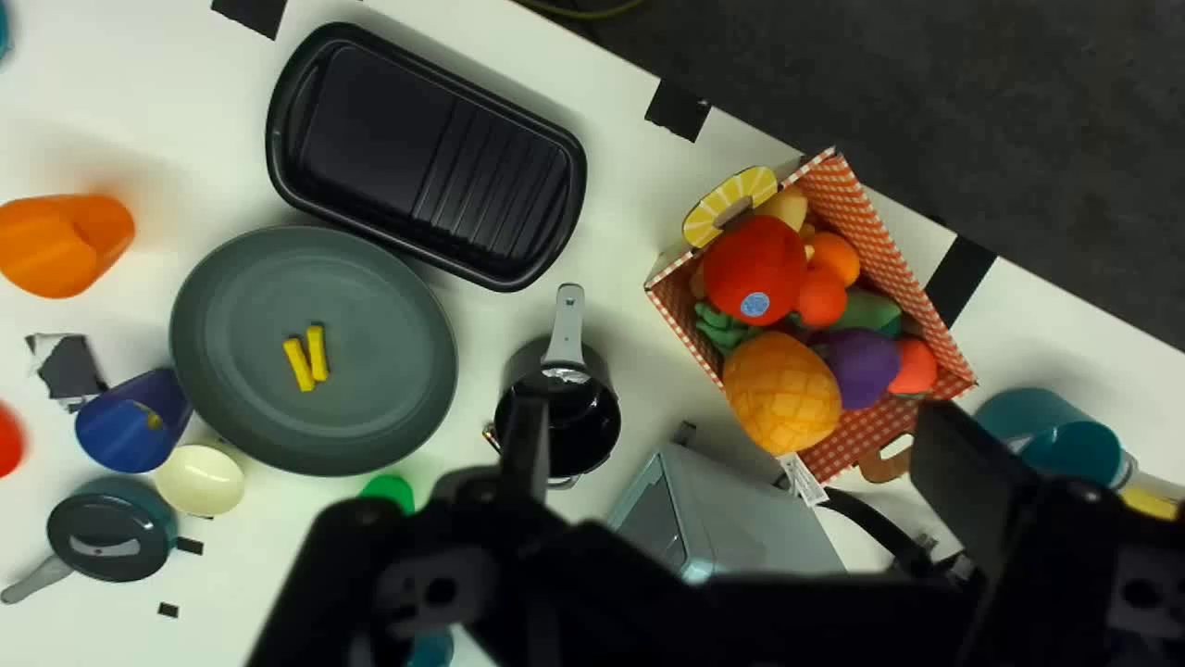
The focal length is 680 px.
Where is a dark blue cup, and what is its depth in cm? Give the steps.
Pixel: (130, 432)
Edge pixels: (115, 386), (157, 467)
Size in pixels = √((157 - 115)² + (467 - 386)²) = 91 px
True size ≈ 7.9 cm
Depth = focal length · true size / size in pixels = 680 · 7.9 / 91 = 59.0 cm
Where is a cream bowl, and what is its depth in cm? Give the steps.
Pixel: (200, 480)
Edge pixels: (154, 480), (244, 480)
Size in pixels = 244 - 154 = 90 px
True size ≈ 8.3 cm
Depth = focal length · true size / size in pixels = 680 · 8.3 / 90 = 62.7 cm
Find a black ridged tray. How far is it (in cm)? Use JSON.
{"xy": [426, 157], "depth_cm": 57.2}
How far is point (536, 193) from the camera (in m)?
0.590
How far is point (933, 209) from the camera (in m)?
1.449
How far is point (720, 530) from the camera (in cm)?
58.7
